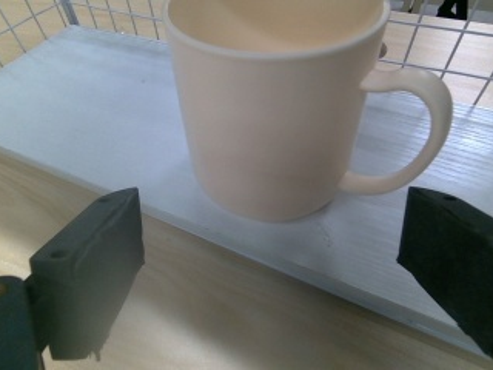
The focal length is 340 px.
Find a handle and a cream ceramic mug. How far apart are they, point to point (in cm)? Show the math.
Handle: pixel (418, 80), depth ≈ 10.5 cm
Cream ceramic mug: pixel (275, 57), depth ≈ 9.8 cm
Gap across the image ≈ 4.6 cm
Depth gap = 10.5 - 9.8 = 0.7 cm
Distance = √(gap across the image² + depth gap²) = √(4.6² + 0.7²) = 4.7 cm
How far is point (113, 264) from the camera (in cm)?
8.1
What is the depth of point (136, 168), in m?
0.198
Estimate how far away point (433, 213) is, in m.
0.086
